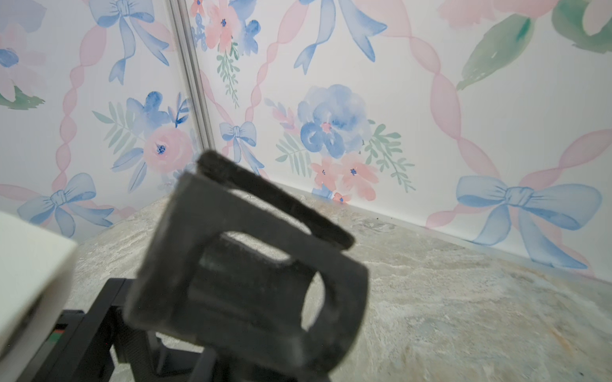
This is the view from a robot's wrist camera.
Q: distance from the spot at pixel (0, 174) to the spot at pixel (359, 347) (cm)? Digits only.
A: 64.0
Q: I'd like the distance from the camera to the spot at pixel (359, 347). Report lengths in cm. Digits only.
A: 32.3
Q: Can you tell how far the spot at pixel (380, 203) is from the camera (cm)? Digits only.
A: 55.6
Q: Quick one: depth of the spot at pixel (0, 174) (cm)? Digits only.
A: 39.0
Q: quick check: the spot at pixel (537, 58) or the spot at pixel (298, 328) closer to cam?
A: spot at pixel (298, 328)
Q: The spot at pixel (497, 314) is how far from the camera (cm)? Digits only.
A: 36.5
